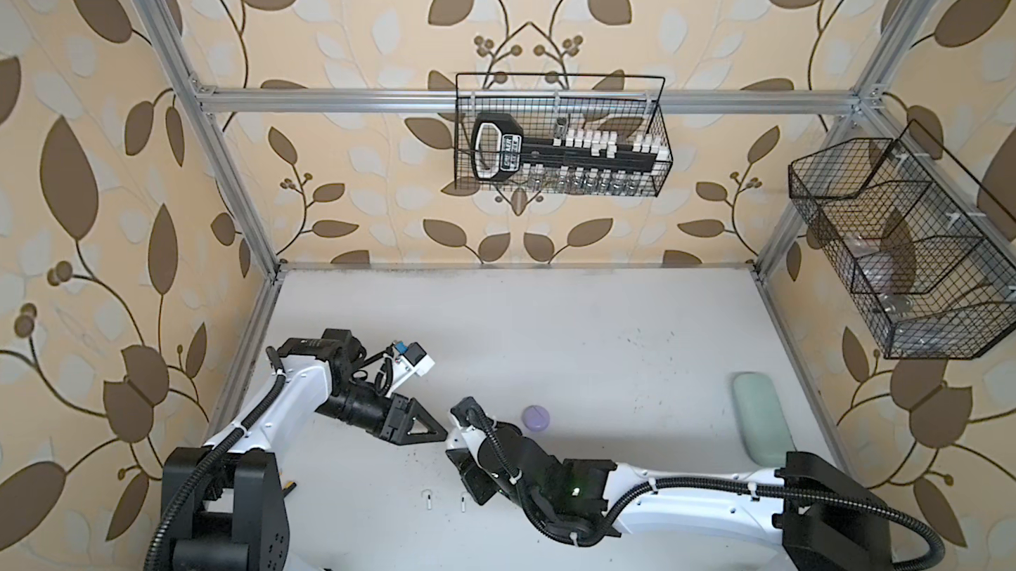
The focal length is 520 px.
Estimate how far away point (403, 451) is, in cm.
94.4
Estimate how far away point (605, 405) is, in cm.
99.2
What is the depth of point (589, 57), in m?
0.884
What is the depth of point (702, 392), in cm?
100.5
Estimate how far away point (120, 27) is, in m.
0.795
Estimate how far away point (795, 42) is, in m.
0.869
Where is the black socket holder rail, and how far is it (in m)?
(500, 148), 0.845 m
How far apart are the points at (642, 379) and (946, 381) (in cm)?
45.8
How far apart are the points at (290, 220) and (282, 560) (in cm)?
85.0
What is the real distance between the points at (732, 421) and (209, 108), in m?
1.119
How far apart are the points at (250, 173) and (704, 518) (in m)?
1.035
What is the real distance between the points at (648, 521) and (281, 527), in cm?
36.1
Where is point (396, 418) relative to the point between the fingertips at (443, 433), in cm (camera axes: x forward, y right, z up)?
-6.9, -5.8, 3.6
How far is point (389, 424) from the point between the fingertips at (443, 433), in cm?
10.5
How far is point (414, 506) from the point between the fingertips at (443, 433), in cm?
18.4
